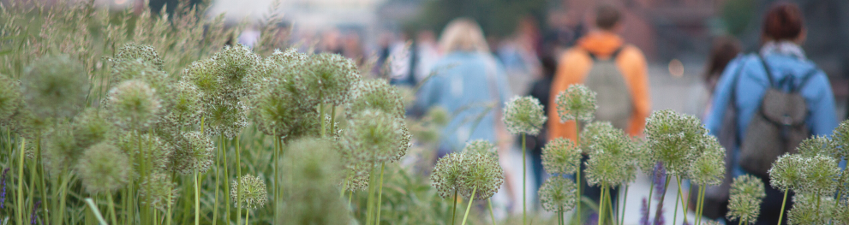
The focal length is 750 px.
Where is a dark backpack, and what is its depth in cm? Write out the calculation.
Location: (775, 125)
Edge pixels: (753, 174), (811, 69)
Apparent size = sqrt((811 - 753)^2 + (174 - 69)^2) = 120 px
Real size: about 39.3 cm
Depth = focal length * real size / apparent size = 750 * 39.3 / 120 = 245.6 cm
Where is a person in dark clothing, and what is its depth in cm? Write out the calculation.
Location: (541, 139)
Edge pixels: (534, 189), (547, 56)
Apparent size = sqrt((547 - 534)^2 + (189 - 56)^2) = 134 px
Real size: about 79.0 cm
Depth = focal length * real size / apparent size = 750 * 79.0 / 134 = 442.2 cm
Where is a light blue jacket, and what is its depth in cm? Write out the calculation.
Location: (760, 85)
Edge pixels: (714, 97), (830, 89)
Apparent size = sqrt((830 - 714)^2 + (97 - 89)^2) = 116 px
Real size: about 40.3 cm
Depth = focal length * real size / apparent size = 750 * 40.3 / 116 = 260.6 cm
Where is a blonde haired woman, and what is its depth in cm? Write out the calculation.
Location: (468, 90)
Edge pixels: (456, 20), (511, 198)
Apparent size = sqrt((511 - 456)^2 + (198 - 20)^2) = 186 px
Real size: about 102.8 cm
Depth = focal length * real size / apparent size = 750 * 102.8 / 186 = 414.5 cm
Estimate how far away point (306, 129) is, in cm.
106.8
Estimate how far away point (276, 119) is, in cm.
104.6
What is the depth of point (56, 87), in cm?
100.4
